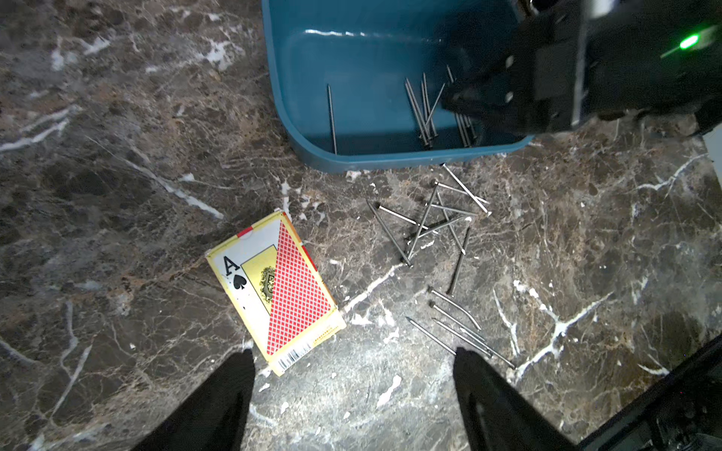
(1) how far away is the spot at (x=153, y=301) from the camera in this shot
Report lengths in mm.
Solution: About 195 mm.
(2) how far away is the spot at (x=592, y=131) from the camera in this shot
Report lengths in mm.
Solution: About 352 mm.
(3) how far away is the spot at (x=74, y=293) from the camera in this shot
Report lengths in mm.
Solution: About 183 mm.
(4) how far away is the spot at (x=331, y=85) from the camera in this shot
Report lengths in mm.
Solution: About 255 mm.
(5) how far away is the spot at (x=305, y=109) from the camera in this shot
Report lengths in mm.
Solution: About 244 mm.
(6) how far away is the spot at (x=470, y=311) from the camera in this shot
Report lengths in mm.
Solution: About 266 mm.
